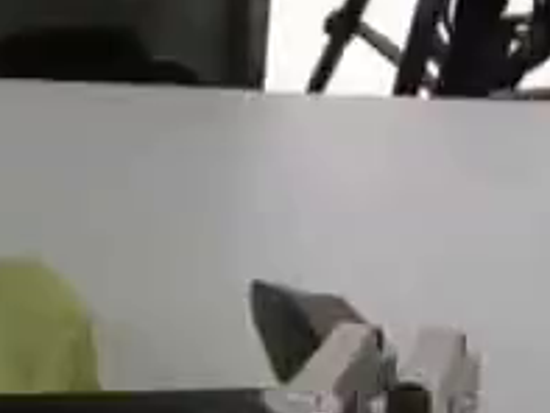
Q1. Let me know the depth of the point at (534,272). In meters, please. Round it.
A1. 0.30 meters from the camera.

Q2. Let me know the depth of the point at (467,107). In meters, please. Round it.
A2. 0.39 meters from the camera.

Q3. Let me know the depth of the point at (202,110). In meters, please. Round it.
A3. 0.37 meters from the camera.

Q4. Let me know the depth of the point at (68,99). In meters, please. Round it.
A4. 0.37 meters from the camera.

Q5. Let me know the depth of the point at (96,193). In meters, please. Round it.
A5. 0.31 meters from the camera.

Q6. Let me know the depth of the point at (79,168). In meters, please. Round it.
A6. 0.32 meters from the camera.

